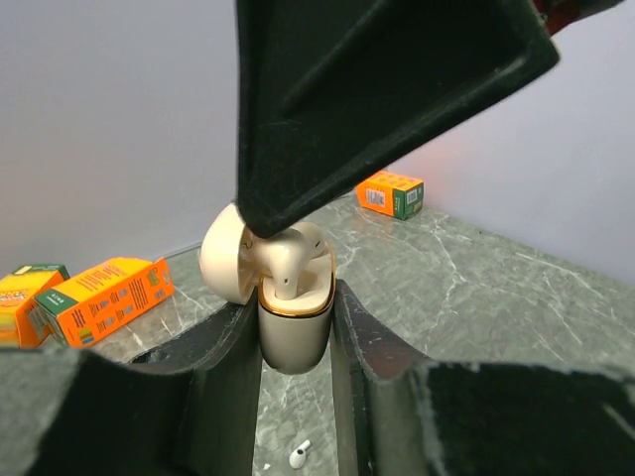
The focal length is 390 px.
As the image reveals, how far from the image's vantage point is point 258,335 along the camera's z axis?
0.120 m

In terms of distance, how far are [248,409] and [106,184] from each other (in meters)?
0.643

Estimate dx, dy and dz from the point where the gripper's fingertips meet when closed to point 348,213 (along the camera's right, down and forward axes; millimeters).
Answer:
(78, -77, 712)

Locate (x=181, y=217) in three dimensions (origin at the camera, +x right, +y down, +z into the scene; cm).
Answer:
(-25.9, -4.4, 74.4)

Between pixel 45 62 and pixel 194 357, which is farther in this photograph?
pixel 45 62

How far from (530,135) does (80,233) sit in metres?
0.798

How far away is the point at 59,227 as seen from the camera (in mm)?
621

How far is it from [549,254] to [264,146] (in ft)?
2.382

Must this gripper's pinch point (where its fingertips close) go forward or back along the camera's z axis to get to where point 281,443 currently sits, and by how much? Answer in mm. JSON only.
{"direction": "forward", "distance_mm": 242}

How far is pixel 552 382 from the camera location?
0.033m

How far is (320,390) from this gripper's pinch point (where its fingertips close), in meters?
0.336

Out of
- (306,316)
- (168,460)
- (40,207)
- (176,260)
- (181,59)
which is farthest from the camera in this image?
(176,260)

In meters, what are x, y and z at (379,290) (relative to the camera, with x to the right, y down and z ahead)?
(0.100, 0.078, 0.612)

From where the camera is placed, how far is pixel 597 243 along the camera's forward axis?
2.153 ft

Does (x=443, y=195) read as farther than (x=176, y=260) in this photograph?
Yes

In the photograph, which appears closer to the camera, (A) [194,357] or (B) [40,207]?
(A) [194,357]

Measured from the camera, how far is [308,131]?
0.089 m

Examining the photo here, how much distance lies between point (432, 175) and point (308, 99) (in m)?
0.864

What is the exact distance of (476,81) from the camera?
0.220 ft

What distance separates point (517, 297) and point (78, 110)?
717mm

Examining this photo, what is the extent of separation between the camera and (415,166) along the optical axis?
927 millimetres

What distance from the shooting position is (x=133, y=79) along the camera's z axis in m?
0.606

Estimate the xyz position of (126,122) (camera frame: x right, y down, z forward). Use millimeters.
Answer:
(-306, -191, 623)

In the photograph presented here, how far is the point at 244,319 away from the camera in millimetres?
102

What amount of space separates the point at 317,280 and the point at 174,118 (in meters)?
0.640

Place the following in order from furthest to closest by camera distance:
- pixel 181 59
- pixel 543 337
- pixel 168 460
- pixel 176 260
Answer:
pixel 176 260
pixel 181 59
pixel 543 337
pixel 168 460

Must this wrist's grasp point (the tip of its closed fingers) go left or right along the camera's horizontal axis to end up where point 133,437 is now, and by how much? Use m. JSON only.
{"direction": "left", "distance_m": 0.017}
